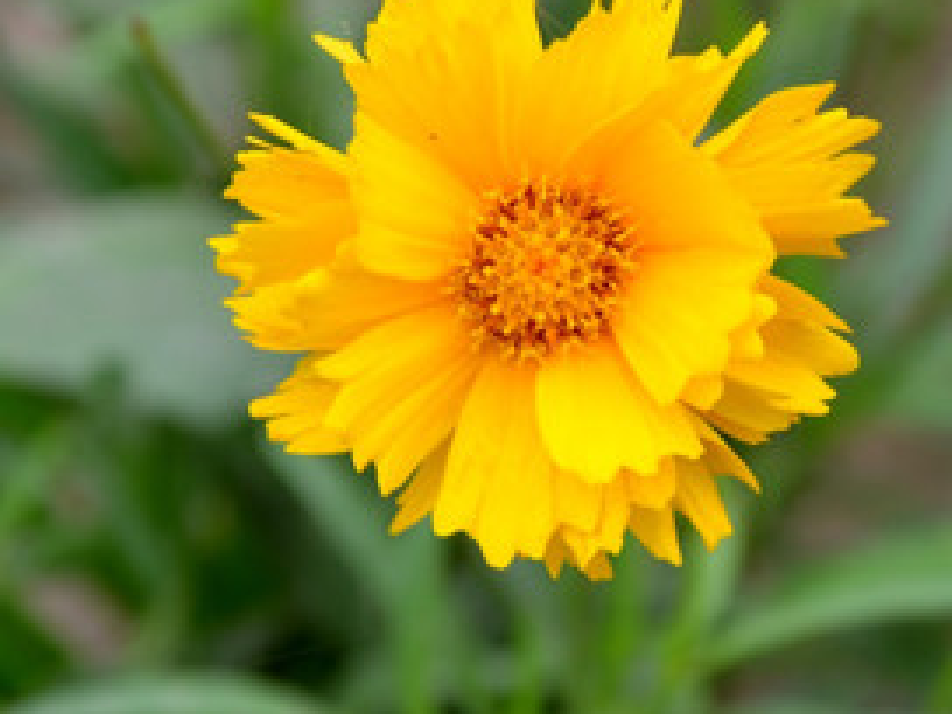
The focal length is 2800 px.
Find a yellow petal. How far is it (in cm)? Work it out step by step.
Location: (498, 467)
Endpoints: (498, 362), (498, 565)
Size in the image = 565 - 362 = 203 px
Physical size ≈ 1.5 cm
Distance = focal length × physical size / size in the image = 2800 × 1.5 / 203 = 20.7 cm
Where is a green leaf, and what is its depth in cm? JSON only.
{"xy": [190, 712], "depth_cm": 30.2}
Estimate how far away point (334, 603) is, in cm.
37.3
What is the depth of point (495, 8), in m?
0.196
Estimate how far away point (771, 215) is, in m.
0.199
